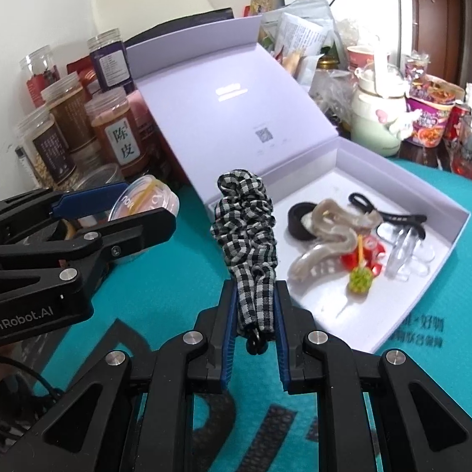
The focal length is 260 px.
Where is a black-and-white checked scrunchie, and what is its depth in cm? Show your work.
Pixel: (243, 224)
Edges: (223, 253), (275, 250)
Apparent size = sqrt((275 - 223)^2 + (253 - 250)^2) = 52 px
Actual size: about 2.5 cm
Depth = focal length * actual size / apparent size = 260 * 2.5 / 52 = 12.5 cm
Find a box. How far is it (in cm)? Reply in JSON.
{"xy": [224, 106], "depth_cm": 31.4}
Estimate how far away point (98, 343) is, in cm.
23.1
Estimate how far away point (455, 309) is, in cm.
20.1
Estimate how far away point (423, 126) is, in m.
0.398
